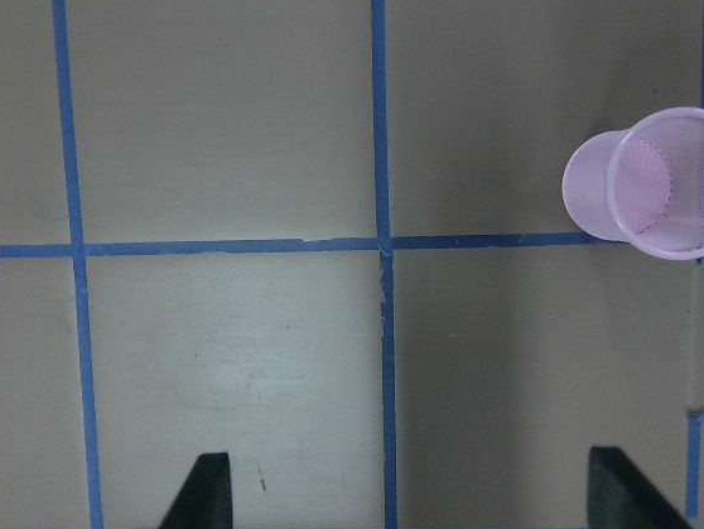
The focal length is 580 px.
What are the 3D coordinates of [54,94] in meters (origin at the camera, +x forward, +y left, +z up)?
(0.448, 0.227, 0.130)

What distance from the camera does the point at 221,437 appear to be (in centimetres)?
47.6

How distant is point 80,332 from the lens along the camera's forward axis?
0.470m

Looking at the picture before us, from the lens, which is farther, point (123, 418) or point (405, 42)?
point (123, 418)

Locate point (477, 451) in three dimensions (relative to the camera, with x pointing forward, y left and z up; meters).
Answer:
(0.469, -0.100, -0.149)

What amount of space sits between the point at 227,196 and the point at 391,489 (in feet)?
0.878

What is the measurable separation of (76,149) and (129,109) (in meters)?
0.052

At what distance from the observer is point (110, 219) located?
458 mm

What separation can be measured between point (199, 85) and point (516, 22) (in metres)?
0.242

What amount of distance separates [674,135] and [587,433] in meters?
0.235

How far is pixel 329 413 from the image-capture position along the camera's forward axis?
18.49 inches

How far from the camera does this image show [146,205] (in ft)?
1.493

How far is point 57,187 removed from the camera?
17.96 inches

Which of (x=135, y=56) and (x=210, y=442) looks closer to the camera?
(x=135, y=56)

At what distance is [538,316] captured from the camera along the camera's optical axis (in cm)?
45.4

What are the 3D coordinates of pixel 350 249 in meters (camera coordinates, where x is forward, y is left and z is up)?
(0.453, 0.001, 0.012)

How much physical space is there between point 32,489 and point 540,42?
53.7 centimetres

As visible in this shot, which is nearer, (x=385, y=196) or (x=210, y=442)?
(x=385, y=196)

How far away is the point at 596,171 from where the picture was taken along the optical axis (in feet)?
1.206

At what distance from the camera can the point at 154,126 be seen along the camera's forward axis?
44.7cm

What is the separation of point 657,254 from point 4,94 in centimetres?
47.8
